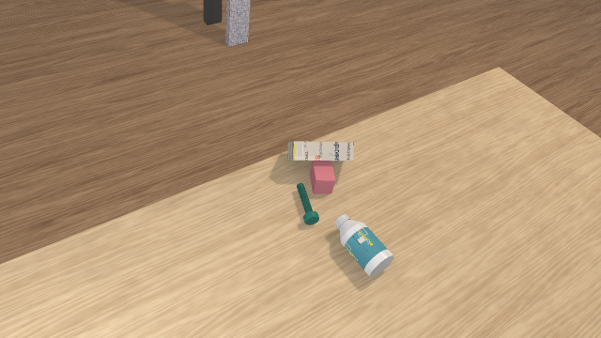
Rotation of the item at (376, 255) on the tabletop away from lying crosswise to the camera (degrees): 54
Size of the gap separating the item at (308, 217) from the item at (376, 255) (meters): 0.032
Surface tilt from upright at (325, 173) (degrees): 90
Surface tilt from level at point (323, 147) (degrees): 43
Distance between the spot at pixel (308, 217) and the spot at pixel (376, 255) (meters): 0.151
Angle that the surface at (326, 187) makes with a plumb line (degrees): 0
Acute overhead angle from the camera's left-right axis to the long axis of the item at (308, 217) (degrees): 75
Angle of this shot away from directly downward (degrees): 43
